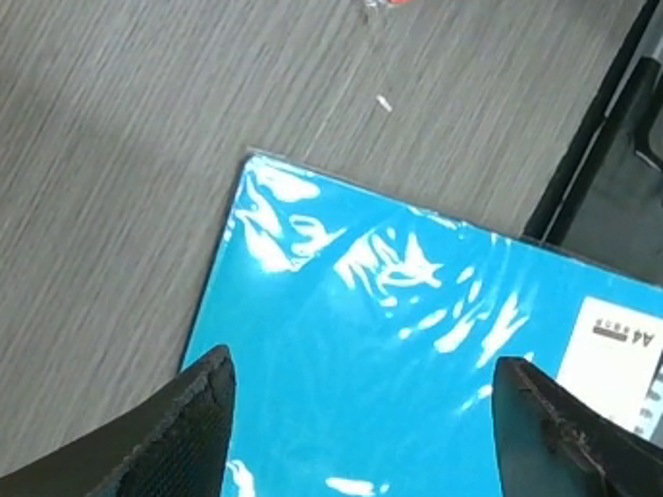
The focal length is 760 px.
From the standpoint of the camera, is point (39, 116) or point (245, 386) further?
point (245, 386)

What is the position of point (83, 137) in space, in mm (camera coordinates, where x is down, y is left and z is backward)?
(-38, 85, -270)

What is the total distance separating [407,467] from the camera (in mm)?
343

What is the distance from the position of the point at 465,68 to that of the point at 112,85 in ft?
0.48

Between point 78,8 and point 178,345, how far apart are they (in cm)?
12.7

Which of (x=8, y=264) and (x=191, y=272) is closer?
(x=8, y=264)

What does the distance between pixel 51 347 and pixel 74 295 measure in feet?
0.07

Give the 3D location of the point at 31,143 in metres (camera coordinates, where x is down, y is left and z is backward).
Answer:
(-0.035, 0.101, -0.263)

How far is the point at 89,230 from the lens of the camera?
27.7 cm

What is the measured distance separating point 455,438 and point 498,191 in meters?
0.12

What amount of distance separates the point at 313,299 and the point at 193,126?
84mm

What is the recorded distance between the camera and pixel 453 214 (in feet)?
1.11

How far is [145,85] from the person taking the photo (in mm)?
275

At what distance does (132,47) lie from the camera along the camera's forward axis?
27.0cm

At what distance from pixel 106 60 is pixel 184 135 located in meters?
0.04

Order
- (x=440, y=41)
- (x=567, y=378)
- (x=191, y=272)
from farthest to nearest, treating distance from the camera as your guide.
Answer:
(x=567, y=378) > (x=440, y=41) > (x=191, y=272)

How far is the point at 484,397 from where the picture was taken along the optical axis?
350 millimetres

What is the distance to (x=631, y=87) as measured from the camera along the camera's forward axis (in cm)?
36.8

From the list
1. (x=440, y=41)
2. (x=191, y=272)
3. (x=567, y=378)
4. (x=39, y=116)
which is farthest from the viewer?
(x=567, y=378)

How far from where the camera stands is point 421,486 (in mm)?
347

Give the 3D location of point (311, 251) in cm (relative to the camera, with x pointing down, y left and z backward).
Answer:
(0.1, 0.8, -30.8)

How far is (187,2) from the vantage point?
27.5 centimetres

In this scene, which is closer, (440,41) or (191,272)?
(191,272)
